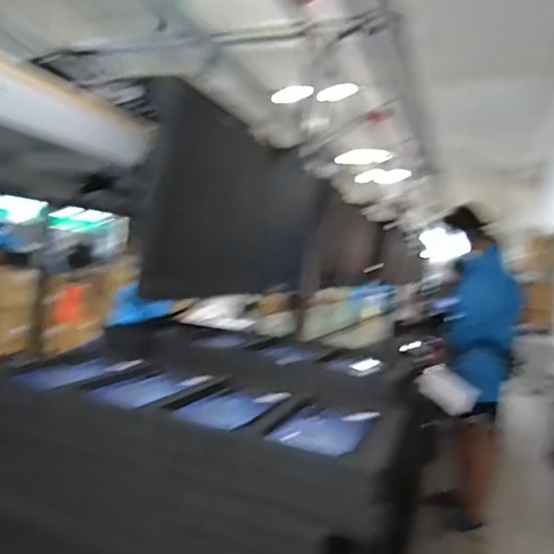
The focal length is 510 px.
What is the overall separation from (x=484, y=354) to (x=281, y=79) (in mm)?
1605

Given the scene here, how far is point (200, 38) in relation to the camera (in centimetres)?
122.8

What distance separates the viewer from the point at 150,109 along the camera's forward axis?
69.0 centimetres

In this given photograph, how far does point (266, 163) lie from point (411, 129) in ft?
4.333

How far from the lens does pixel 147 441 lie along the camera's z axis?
0.488m

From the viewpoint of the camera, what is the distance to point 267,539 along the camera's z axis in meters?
0.490

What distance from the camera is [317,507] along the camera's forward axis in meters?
0.492

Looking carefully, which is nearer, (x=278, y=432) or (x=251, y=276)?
(x=278, y=432)

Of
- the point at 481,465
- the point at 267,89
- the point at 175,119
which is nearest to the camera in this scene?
the point at 175,119

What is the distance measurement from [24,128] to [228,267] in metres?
0.525

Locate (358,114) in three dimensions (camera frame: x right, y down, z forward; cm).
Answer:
(29.7, -59.0, 183.9)

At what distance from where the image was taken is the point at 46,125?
0.723 meters

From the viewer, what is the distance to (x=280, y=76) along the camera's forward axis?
1389mm

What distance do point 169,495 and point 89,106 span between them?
1.614ft

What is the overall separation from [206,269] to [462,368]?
1695 millimetres

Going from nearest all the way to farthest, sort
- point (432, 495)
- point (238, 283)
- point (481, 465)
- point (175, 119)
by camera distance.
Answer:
point (175, 119), point (238, 283), point (432, 495), point (481, 465)

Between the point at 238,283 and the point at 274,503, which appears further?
the point at 238,283

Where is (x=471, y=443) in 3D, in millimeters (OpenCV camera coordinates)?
(944, 808, 2454)

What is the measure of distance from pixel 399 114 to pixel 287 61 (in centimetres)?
90.1

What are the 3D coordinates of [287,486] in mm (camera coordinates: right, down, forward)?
(10, 207, 499)

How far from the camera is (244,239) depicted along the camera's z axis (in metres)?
1.152

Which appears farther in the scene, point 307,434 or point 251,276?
point 251,276

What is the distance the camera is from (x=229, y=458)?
1.654ft
